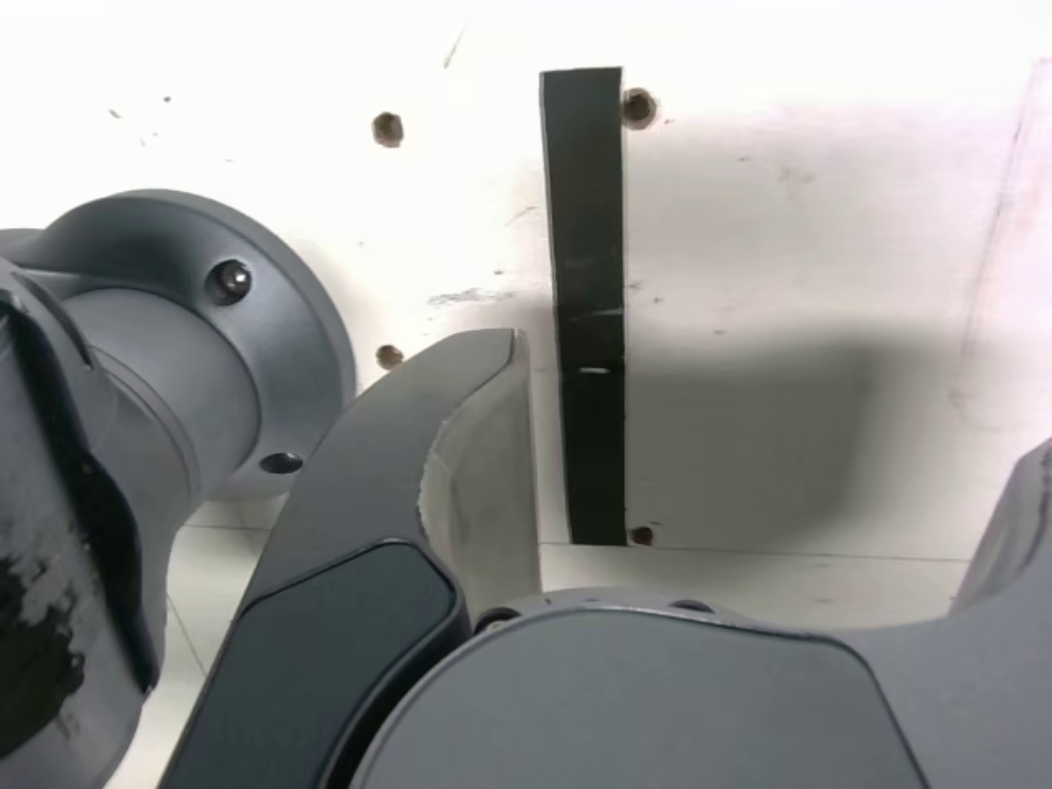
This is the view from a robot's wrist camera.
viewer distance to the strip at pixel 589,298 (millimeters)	182
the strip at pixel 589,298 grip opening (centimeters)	2
